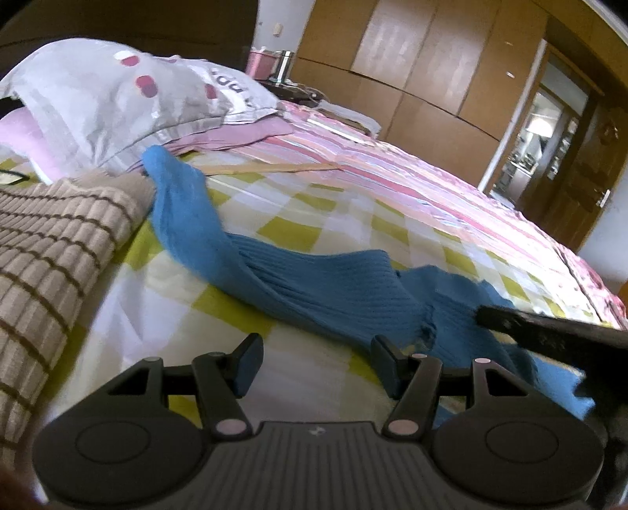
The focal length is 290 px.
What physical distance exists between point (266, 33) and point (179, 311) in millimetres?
1812

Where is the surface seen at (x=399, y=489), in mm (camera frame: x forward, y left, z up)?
(41, -15, -39)

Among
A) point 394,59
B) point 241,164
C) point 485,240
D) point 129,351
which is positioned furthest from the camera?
point 394,59

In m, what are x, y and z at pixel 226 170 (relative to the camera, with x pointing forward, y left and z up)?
(0.386, 0.128, 0.145)

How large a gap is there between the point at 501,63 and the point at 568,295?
78.46 inches

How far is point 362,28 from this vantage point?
1.561 meters

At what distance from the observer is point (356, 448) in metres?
0.053

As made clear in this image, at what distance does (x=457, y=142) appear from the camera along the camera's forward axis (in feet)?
6.143

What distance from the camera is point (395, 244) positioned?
1.180 feet

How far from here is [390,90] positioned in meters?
1.788

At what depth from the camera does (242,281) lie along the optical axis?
0.198 m

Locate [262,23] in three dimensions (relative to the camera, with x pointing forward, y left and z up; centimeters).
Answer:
(117.4, 30.3, 139.2)

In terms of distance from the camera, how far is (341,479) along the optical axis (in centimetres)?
4.4

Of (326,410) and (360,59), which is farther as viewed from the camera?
(360,59)

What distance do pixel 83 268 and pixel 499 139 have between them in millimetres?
2468

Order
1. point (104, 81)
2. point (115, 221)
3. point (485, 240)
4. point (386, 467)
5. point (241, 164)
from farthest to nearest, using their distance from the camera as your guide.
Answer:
point (485, 240)
point (241, 164)
point (104, 81)
point (115, 221)
point (386, 467)

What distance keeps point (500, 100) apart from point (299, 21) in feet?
5.221

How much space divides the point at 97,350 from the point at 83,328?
0.82 inches

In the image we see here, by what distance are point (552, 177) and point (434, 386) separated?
12.748 ft

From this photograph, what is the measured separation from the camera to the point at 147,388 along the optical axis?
0.069 meters

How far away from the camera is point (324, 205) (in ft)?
1.260

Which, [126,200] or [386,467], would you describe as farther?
[126,200]
